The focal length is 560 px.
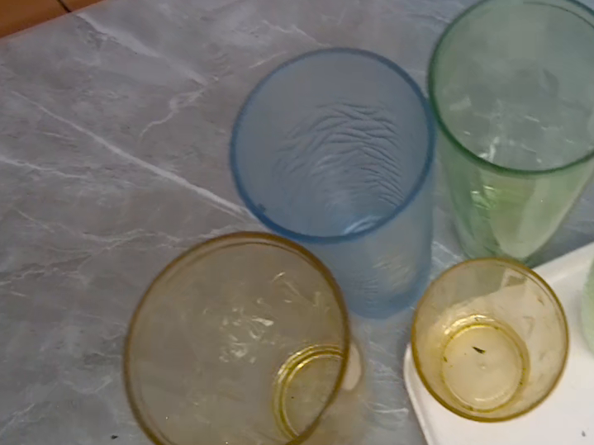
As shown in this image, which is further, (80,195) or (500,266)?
(80,195)

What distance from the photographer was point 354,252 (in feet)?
0.735

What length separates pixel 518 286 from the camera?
0.262m

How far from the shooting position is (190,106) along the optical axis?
441mm

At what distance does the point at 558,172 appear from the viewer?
20.1cm

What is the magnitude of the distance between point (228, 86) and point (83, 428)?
0.770ft

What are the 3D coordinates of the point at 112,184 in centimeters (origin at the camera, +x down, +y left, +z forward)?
(-2.0, 11.8, 43.2)

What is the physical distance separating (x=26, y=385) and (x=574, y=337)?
0.340 m

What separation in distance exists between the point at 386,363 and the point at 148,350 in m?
0.151

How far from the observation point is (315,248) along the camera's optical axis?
0.719 ft

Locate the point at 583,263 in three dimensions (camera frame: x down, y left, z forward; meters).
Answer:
(0.022, -0.175, 0.312)

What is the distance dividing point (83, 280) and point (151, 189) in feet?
0.232

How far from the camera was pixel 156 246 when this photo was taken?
0.404 meters

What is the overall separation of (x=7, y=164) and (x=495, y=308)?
1.158 ft

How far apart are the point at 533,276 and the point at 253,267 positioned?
0.416ft

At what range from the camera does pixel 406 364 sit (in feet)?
1.023

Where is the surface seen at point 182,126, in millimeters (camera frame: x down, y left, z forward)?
(-59, 73, 436)

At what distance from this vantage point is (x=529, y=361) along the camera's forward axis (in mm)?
293

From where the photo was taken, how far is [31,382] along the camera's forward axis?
389 mm
